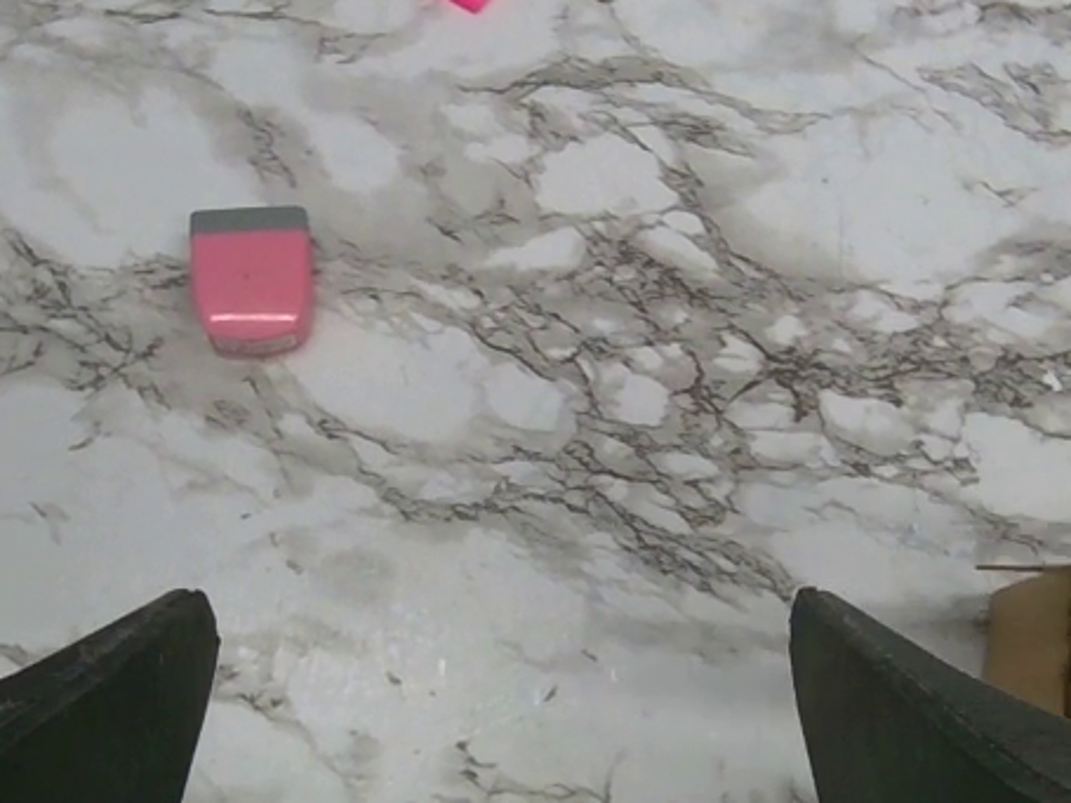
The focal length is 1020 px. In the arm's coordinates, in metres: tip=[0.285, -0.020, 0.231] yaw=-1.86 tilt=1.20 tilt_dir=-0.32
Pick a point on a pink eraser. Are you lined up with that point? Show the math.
Pink eraser: pixel (250, 241)
Where the gripper would land if it went straight down: (465, 737)
Gap right in the image ~ -0.084 m
Gap up in the image ~ 0.175 m
Image right, in the arm's axes = (cos(yaw), sin(yaw)) = (cos(-1.86), sin(-1.86)) = (-0.285, -0.958)
Image up, in the arm's axes = (-sin(yaw), cos(yaw)) = (0.958, -0.285)
Move = gap right * image right + gap up * image up = -0.084 * (-0.285, -0.958) + 0.175 * (0.958, -0.285) = (0.192, 0.031) m
Target = tip + move = (0.285, -0.020) + (0.192, 0.031) = (0.477, 0.011) m
Distance to move = sqrt(0.192**2 + 0.031**2) = 0.194 m
Lined up (within 0.02 m)? 0.194 >= 0.02, so no
